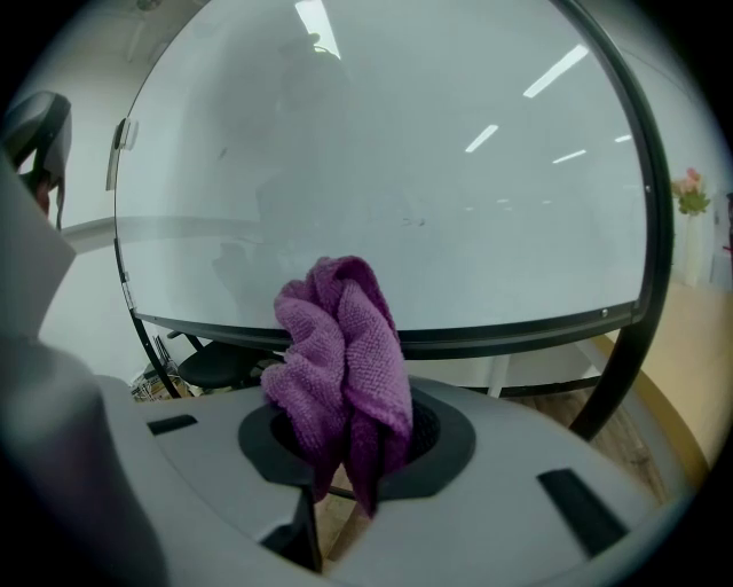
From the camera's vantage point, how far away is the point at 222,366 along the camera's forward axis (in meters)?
0.702

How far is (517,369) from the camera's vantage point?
595 mm

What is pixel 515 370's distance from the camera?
0.598m
